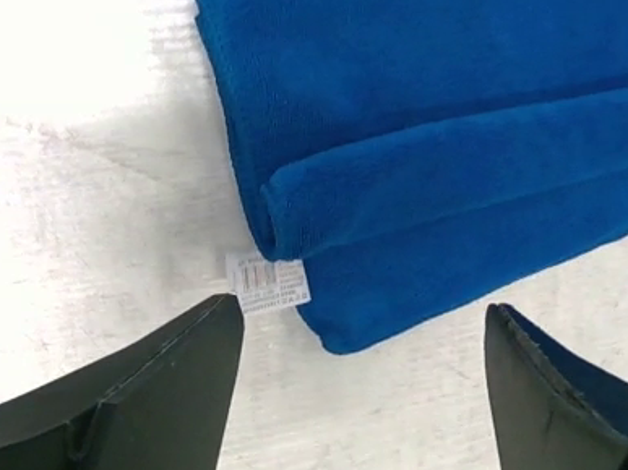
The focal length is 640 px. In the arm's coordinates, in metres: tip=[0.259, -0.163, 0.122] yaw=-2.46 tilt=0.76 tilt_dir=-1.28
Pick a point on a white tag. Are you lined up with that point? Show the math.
White tag: pixel (266, 286)
Where the gripper would land if it went straight down: (291, 246)
Gap right in the image: about -0.005 m
Gap up in the image: about -0.022 m
Image right, in the arm's axes = (cos(yaw), sin(yaw)) = (cos(-2.46), sin(-2.46)) = (-0.777, -0.630)
Image up, in the arm's axes = (-sin(yaw), cos(yaw)) = (0.630, -0.777)
Move = gap right * image right + gap up * image up = -0.005 * (-0.777, -0.630) + (-0.022) * (0.630, -0.777) = (-0.010, 0.020) m
Target = tip + move = (0.259, -0.163) + (-0.010, 0.020) = (0.249, -0.143) m
Length of the move = sqrt((-0.010)^2 + 0.020^2) = 0.022 m
Lined up (within 0.02 m)? 0.022 >= 0.02, so no
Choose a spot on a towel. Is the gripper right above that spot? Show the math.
Towel: pixel (466, 102)
Where the gripper would land if it went straight down: (291, 246)
Gap right in the image: about 0.075 m
Gap up in the image: about 0.050 m
Image right, in the arm's axes = (cos(yaw), sin(yaw)) = (cos(-2.46), sin(-2.46)) = (-0.777, -0.630)
Image up, in the arm's axes = (-sin(yaw), cos(yaw)) = (0.630, -0.777)
Move = gap right * image right + gap up * image up = 0.075 * (-0.777, -0.630) + 0.050 * (0.630, -0.777) = (-0.027, -0.086) m
Target = tip + move = (0.259, -0.163) + (-0.027, -0.086) = (0.232, -0.249) m
Length of the move = sqrt((-0.027)^2 + (-0.086)^2) = 0.090 m
Lined up (within 0.02 m)? 0.090 >= 0.02, so no
